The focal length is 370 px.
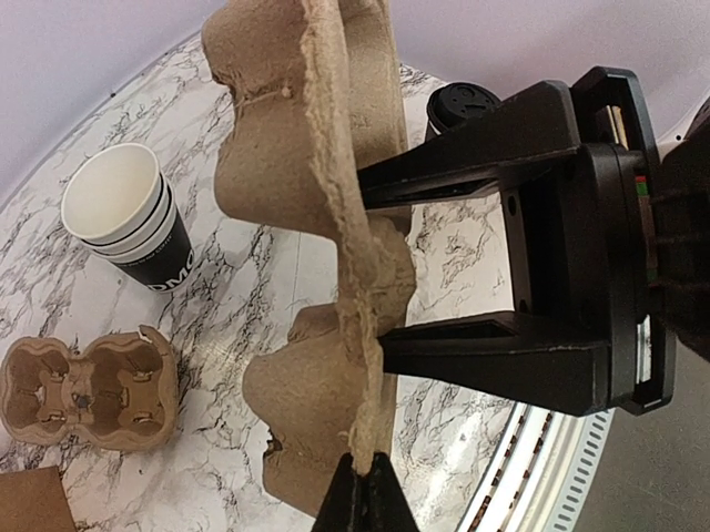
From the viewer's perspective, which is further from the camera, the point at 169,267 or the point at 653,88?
the point at 653,88

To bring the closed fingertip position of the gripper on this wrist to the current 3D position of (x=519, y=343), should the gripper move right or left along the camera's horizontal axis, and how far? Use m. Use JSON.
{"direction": "right", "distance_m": 0.040}

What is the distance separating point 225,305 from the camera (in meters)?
0.352

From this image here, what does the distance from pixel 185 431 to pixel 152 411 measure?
1.50 inches

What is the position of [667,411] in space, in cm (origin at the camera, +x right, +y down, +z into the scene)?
(37.9, 17.2, 33.6)

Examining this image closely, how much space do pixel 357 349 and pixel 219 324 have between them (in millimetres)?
295

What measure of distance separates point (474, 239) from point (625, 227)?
34.0 cm

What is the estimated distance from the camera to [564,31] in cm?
41.7

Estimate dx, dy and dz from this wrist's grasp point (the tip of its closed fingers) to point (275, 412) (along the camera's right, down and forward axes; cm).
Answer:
(-2.5, -1.4, 0.6)

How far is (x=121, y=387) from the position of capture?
0.300 metres

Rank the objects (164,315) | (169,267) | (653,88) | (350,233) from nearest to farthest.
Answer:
(350,233), (169,267), (164,315), (653,88)

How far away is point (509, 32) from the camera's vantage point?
0.466 metres

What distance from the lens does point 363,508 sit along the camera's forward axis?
7.1cm

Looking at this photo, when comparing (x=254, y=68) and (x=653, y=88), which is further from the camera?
(x=653, y=88)

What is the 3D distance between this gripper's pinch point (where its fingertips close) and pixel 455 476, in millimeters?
262

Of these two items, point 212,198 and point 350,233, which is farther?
point 212,198

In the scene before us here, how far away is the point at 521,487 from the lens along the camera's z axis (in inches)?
11.87

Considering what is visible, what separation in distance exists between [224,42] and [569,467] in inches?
16.91

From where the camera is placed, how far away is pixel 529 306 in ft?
0.404

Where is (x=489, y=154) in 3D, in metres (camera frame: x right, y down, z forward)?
(0.032, -0.030, 0.086)

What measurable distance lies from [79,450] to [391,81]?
0.409m

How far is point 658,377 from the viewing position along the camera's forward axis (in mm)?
81

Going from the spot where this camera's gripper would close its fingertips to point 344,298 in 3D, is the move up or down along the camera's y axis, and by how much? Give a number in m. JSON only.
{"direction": "up", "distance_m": 0.047}

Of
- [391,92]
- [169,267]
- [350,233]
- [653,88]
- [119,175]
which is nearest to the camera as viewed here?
[350,233]

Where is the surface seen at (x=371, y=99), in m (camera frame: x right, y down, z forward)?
(0.004, -0.065, 0.130)

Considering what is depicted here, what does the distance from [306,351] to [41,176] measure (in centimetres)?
57.0

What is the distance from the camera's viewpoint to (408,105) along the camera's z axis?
0.498m
